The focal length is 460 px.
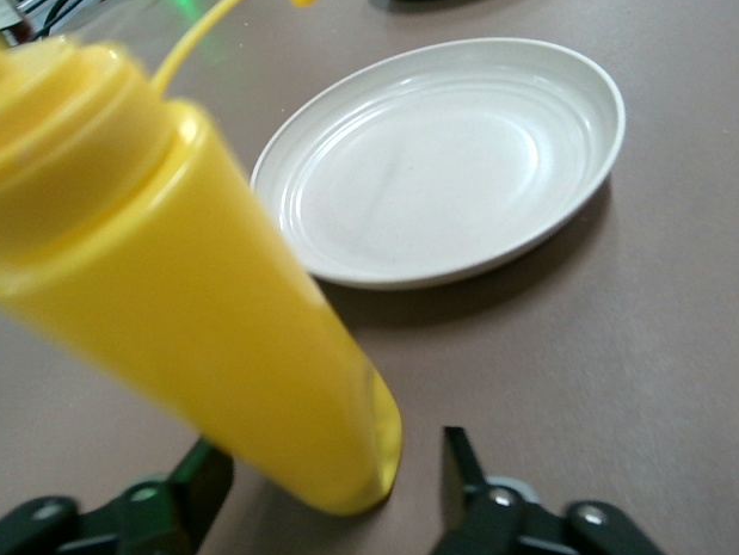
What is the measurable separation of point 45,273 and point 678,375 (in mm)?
182

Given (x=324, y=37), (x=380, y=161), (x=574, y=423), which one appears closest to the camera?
(x=574, y=423)

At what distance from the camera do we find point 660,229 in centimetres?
19.7

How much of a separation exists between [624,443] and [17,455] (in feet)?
0.894

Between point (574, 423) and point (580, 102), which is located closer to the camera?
point (574, 423)

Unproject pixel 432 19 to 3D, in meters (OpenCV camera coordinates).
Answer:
(0.055, -0.223, 0.397)

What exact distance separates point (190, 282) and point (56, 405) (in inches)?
8.92

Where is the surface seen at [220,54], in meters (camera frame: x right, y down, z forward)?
(-0.163, -0.245, 0.502)

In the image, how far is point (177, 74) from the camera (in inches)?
19.78

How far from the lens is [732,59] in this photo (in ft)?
0.825

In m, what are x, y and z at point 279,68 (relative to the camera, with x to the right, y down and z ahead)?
(-0.083, -0.195, 0.428)

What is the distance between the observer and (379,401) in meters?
0.156

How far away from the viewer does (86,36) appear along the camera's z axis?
0.740 meters

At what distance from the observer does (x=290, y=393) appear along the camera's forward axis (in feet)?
0.332

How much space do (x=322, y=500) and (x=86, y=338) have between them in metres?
0.094

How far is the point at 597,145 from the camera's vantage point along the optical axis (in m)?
0.214

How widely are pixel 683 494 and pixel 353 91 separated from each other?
11.02 inches

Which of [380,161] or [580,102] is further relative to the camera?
[380,161]

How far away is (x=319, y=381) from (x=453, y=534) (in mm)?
42

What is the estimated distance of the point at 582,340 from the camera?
0.176 meters

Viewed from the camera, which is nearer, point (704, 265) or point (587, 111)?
point (704, 265)

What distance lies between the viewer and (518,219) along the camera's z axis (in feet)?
0.681

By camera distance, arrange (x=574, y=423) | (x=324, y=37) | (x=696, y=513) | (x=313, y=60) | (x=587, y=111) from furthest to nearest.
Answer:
1. (x=324, y=37)
2. (x=313, y=60)
3. (x=587, y=111)
4. (x=574, y=423)
5. (x=696, y=513)
